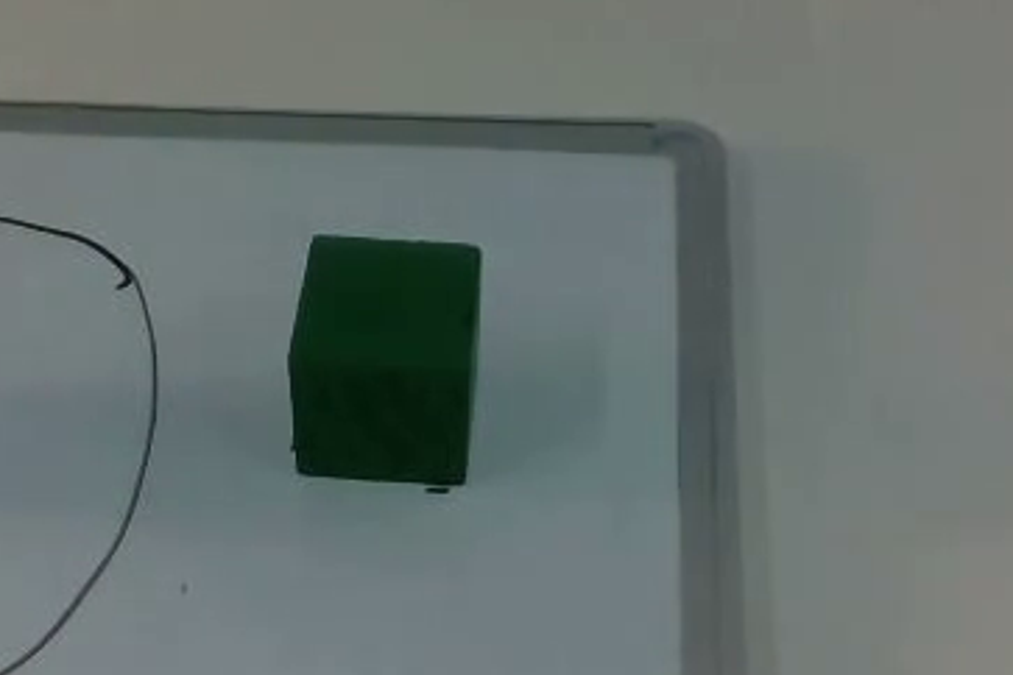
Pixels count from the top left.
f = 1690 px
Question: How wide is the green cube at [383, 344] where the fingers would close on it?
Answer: 4.9cm

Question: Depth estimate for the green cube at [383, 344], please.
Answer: 45.2cm

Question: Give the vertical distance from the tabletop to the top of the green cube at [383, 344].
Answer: 5.3cm

